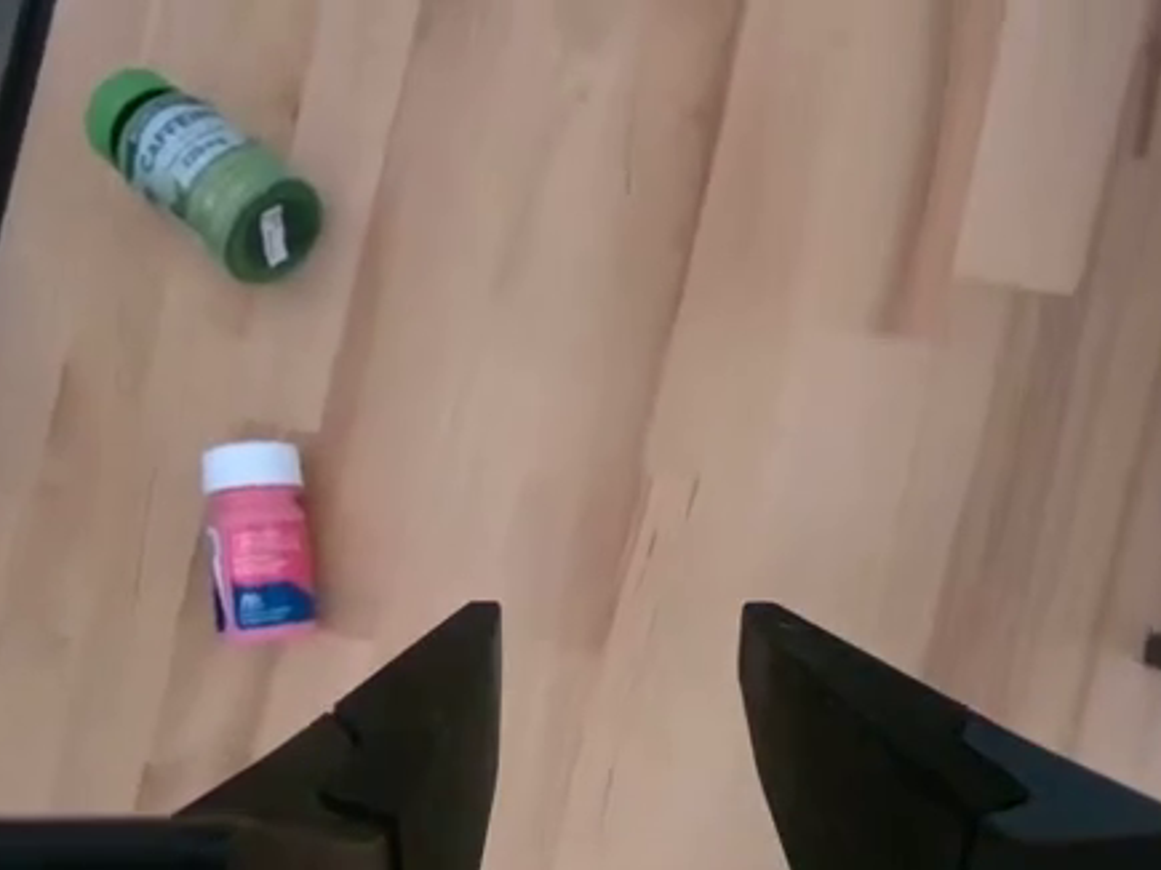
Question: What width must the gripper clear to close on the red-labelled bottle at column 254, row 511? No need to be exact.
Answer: 4 centimeters

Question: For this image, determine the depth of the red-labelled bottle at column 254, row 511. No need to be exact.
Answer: 33 centimeters

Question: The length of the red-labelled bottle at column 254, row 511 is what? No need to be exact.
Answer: 8 centimeters

